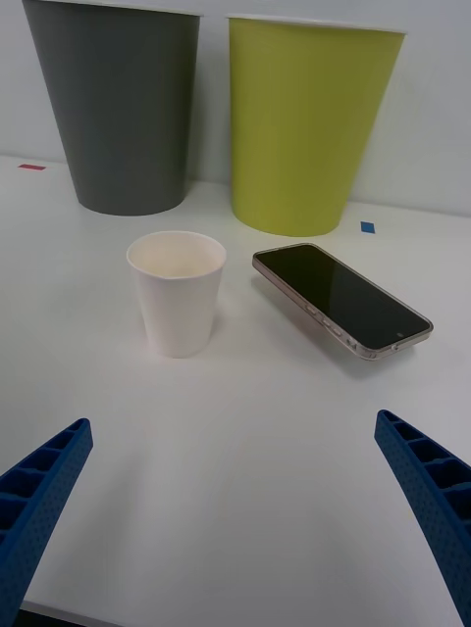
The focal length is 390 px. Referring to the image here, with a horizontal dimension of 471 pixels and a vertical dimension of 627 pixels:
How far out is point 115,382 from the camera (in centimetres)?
28.4

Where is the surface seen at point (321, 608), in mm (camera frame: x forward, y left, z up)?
(181, -41, -140)

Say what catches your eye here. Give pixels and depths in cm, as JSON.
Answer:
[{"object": "small white paper cup", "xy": [179, 291], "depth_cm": 26.0}, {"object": "black smartphone", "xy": [341, 299], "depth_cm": 33.0}]

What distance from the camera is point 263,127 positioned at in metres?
0.440

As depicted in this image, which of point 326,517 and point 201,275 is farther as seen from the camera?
point 201,275

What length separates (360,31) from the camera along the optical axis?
1.187ft

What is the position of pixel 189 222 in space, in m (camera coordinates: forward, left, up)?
(0.523, 0.060, 0.125)

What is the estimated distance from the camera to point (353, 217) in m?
0.587

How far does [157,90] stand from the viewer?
440mm

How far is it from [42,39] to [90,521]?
1.549 ft

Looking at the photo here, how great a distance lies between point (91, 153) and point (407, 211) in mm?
484

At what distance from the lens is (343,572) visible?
19.4 centimetres

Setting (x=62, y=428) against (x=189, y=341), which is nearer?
(x=62, y=428)

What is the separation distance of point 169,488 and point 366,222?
0.484 meters

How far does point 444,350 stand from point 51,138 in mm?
694

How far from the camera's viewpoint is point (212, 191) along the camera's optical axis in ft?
2.058

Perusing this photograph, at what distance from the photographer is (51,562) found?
188 mm

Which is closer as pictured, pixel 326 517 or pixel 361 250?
pixel 326 517
